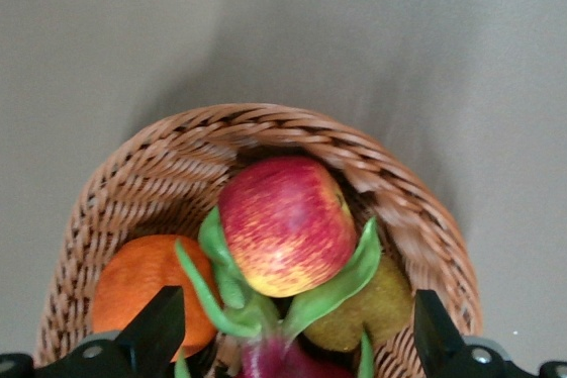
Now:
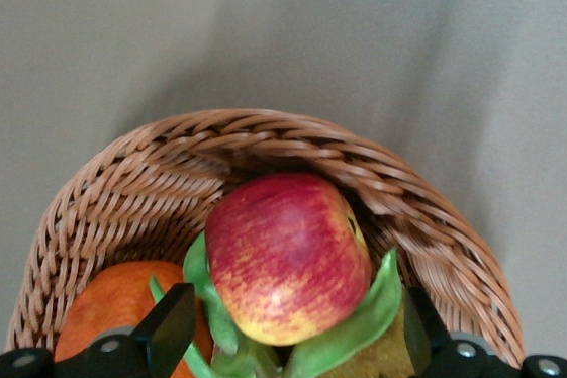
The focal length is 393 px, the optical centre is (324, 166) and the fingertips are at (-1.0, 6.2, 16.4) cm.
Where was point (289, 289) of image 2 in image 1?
[289, 247]
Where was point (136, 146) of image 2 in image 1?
[160, 134]
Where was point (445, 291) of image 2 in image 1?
[416, 253]
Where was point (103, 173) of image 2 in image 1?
[132, 157]
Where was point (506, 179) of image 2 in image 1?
[471, 162]
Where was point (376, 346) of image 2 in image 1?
[360, 298]
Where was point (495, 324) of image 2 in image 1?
[456, 278]
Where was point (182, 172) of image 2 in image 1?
[195, 157]
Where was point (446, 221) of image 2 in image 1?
[415, 194]
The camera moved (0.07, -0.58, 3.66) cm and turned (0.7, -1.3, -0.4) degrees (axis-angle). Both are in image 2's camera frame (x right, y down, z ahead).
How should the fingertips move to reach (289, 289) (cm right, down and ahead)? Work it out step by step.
Match in image 1: (289, 247)
Lens distortion: small
With the camera's turn undone = (289, 247) rotated by (-0.7, 1.3, 0.4) degrees = (297, 252)
Shift in y = 252 - 289 = -37 px
Pixels from centre = 252 - 166 = 86 px
Depth = (focal length * move down - pixels from centre * move ahead) / shift = (393 * (-0.58) - 86 * 3.66) / (-37) = (-227.94 - 314.76) / (-37) = -542.7 / (-37) = 14.7 cm
Right of the camera = (x - centre x) * depth / focal length = (289 - 324) * 14.7 / 393 = -1.3 cm
Down from the camera = (y - centre y) * depth / focal length = (289 - 166) * 14.7 / 393 = 4.6 cm
Offset = (right, down, depth) - fingertips = (-1.3, 4.6, 14.7) - (-1.0, 6.2, 16.4) = (-0.3, -1.6, -1.7) cm
Between the fingers? maybe
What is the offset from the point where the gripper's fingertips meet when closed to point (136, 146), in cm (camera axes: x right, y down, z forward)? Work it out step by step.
Match in image 1: (160, 134)
Lens distortion: small
With the camera's turn undone = (160, 134) rotated by (-0.7, 1.3, 0.4) degrees = (171, 138)
Shift in x = 171 - 136 = 35 px
Pixels from centre = 171 - 324 = -153 px
Depth = (focal length * move right - pixels from centre * move ahead) / shift = (393 * 0.07 - (-153) * 3.66) / 35 = (27.51 - (-559.98)) / 35 = 587.49 / 35 = 16.8 cm
Right of the camera = (x - centre x) * depth / focal length = (136 - 324) * 16.8 / 393 = -8.0 cm
Down from the camera = (y - centre y) * depth / focal length = (146 - 166) * 16.8 / 393 = -0.9 cm
Offset = (right, down, depth) - fingertips = (-8.0, -0.9, 16.8) - (-1.0, 6.2, 16.4) = (-7.0, -7.1, 0.4) cm
Between the fingers? no
